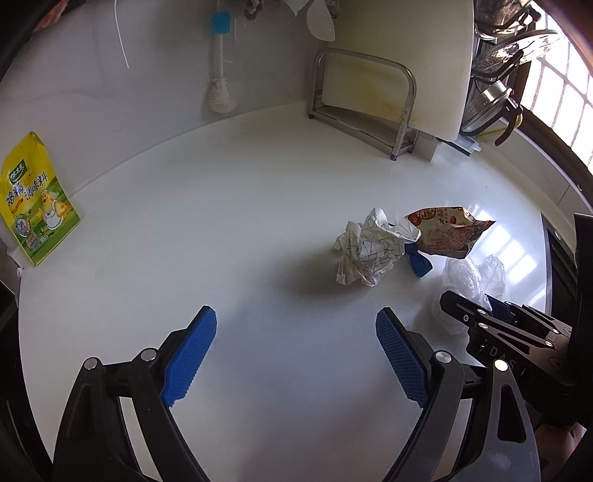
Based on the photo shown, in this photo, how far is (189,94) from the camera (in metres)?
0.264

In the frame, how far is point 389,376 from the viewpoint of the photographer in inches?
5.77

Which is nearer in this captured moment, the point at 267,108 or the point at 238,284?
the point at 238,284

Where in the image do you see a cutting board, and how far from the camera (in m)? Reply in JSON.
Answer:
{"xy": [374, 89], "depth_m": 0.298}

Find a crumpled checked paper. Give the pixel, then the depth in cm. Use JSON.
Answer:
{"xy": [367, 247], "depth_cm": 15.8}

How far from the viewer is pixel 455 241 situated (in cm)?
17.7

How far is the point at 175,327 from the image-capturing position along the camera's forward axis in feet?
0.532

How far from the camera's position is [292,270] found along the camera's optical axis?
20.4 cm

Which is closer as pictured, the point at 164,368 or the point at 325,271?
the point at 164,368

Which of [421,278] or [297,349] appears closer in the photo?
[297,349]

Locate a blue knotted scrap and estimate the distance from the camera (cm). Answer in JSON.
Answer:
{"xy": [419, 261], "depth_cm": 20.1}

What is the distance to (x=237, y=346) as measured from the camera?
159 millimetres

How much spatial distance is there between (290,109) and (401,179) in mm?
267

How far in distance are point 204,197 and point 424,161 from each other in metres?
0.389

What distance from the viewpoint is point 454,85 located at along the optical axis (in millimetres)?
201

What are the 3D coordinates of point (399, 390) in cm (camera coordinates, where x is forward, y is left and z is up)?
(13.9, -8.1, -11.1)

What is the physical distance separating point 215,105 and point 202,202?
182 mm

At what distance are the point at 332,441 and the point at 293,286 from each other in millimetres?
132

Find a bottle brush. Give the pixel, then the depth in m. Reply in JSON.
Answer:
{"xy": [219, 74], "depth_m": 0.265}

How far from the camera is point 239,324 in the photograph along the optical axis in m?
0.170

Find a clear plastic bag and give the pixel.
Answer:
[471, 278]

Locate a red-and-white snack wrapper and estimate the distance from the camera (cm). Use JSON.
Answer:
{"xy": [447, 232], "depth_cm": 18.4}

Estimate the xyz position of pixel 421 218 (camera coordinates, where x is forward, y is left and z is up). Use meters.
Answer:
(0.213, -0.132, 0.031)
